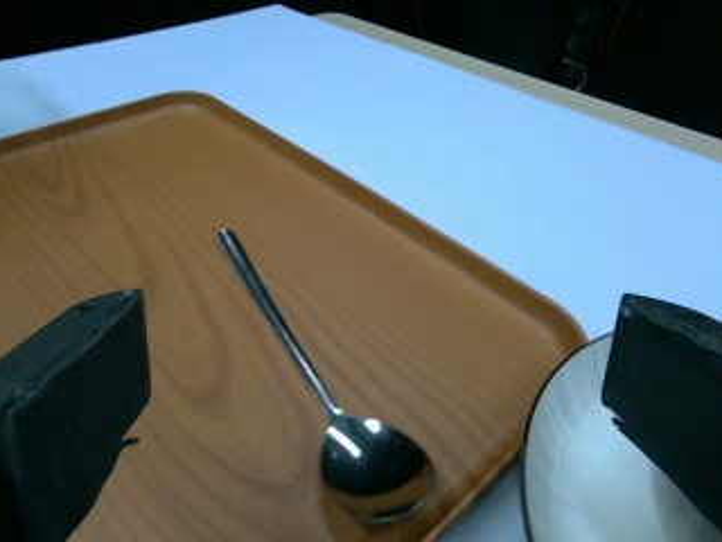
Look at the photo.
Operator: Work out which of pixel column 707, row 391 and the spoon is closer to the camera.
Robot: pixel column 707, row 391
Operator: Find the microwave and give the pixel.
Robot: not in the image
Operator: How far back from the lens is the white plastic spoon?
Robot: not in this picture
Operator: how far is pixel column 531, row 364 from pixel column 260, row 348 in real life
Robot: 12.1 centimetres
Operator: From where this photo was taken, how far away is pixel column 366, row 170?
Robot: 35.0 centimetres
